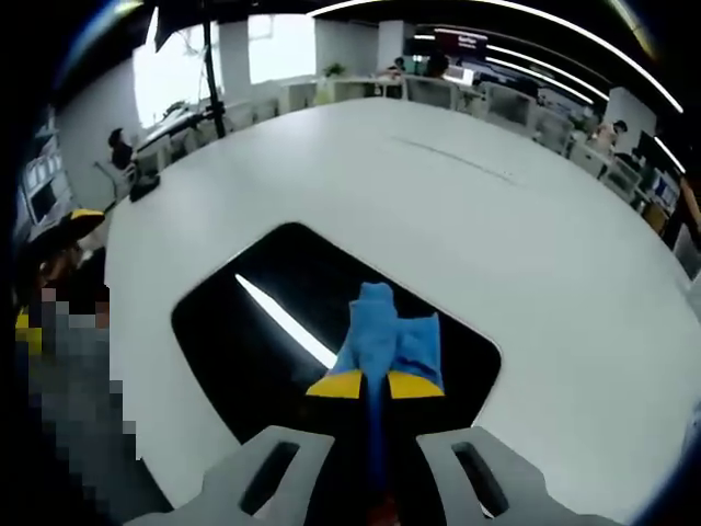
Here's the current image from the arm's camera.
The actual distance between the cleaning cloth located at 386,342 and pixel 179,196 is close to 42 centimetres.
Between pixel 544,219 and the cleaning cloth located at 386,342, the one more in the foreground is the cleaning cloth located at 386,342.
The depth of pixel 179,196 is 30 centimetres.
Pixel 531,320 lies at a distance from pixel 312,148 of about 43 centimetres.
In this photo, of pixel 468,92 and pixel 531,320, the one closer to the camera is pixel 531,320.
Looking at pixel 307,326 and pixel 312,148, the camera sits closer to pixel 307,326.
